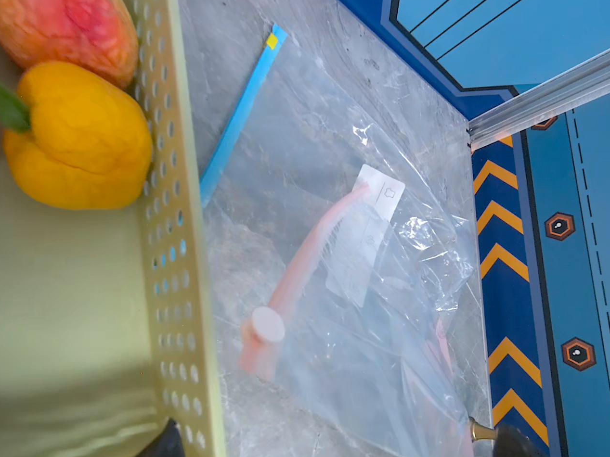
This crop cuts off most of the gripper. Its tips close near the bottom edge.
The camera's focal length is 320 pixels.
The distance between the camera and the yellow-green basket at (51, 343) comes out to 176 millimeters.
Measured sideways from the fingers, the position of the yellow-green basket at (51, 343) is 158 millimeters to the left.
